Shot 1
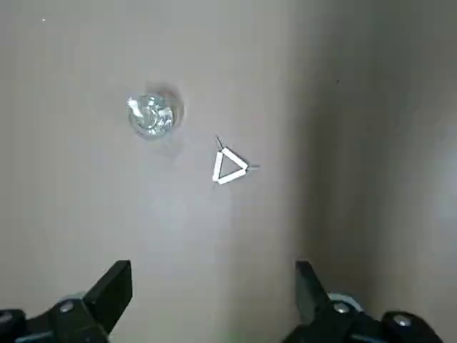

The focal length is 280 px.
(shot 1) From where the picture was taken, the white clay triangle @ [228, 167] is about 0.532 m away.
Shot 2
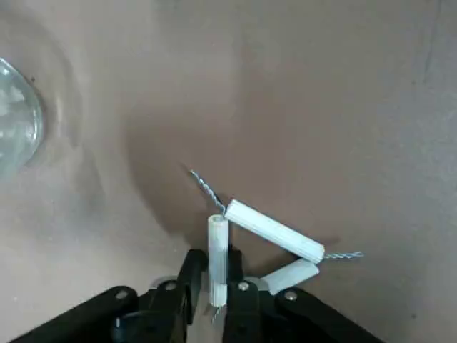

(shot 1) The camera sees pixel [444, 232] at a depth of 0.533 m.
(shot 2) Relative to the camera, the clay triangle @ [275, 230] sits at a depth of 0.148 m.
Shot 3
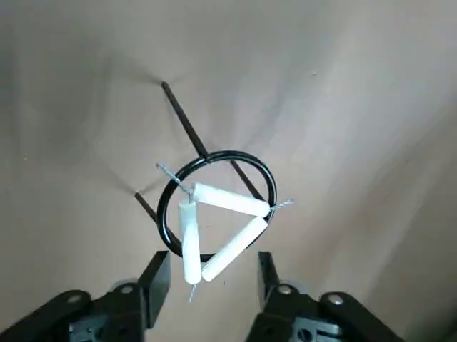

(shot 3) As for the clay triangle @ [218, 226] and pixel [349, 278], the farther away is pixel [349, 278].
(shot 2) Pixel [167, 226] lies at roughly 0.155 m from the camera.
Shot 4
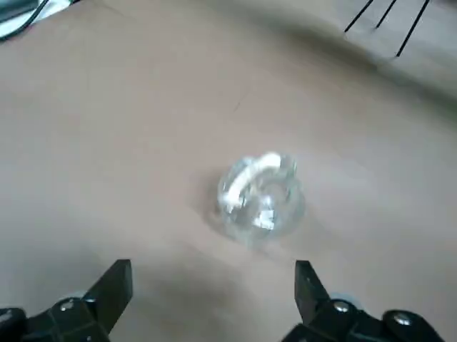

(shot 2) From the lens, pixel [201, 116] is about 0.133 m away.
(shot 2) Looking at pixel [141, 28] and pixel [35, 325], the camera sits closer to pixel [141, 28].
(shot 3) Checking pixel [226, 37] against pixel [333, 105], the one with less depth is pixel [226, 37].
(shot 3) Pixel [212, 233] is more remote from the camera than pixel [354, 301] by 0.249 m.
